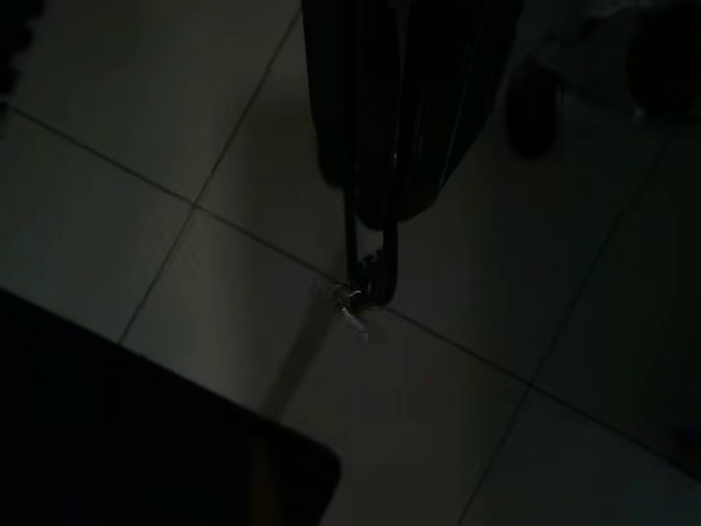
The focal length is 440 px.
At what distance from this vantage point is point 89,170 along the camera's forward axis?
65.6 centimetres

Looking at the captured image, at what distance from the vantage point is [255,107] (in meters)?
0.660

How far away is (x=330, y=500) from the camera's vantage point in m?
0.720

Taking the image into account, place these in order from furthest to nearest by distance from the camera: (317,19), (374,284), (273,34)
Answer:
1. (273,34)
2. (374,284)
3. (317,19)

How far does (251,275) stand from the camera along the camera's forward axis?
684 mm

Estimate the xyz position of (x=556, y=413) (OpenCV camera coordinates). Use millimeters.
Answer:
(354, 242, 732)

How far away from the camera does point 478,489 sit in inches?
28.91

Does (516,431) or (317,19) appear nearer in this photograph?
(317,19)

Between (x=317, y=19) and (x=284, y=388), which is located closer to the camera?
(x=317, y=19)

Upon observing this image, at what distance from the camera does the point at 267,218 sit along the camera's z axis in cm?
67.8

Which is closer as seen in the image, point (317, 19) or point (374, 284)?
point (317, 19)

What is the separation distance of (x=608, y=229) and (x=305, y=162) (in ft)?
1.655

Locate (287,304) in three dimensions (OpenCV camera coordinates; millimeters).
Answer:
(-99, 52, 691)

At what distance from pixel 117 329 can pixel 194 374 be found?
139 mm

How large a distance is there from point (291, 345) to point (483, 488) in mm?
411

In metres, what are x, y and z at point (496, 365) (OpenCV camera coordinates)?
(0.244, 0.156, 0.716)

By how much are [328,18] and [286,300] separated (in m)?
0.636

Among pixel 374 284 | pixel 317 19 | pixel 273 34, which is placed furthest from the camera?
pixel 273 34

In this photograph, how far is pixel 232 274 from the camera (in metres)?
0.682

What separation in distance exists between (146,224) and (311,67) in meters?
0.670

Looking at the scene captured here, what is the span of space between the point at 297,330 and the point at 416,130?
2.094 ft

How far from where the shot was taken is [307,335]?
696 millimetres

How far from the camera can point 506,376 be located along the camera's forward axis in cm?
71.9
